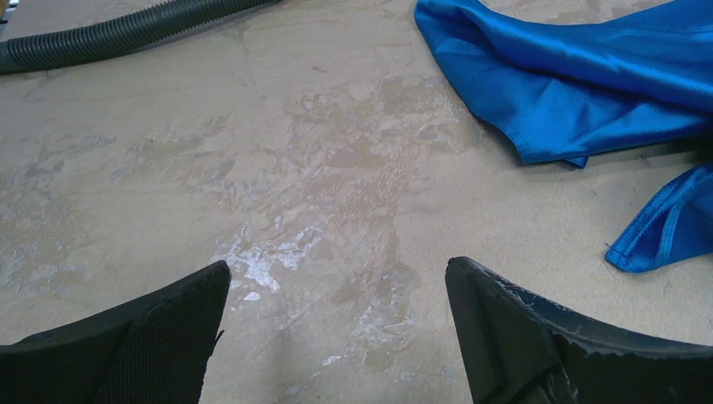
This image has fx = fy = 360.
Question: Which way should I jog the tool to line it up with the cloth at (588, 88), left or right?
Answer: I'd say right.

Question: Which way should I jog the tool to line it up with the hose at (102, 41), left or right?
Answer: I'd say left.

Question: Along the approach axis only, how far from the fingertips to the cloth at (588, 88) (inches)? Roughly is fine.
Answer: Roughly 5 inches ahead of the tips.

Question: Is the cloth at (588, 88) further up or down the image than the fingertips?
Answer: The cloth at (588, 88) is further up in the image.

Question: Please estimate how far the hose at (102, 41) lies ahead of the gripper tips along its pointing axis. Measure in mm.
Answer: 215 millimeters in the pointing direction.

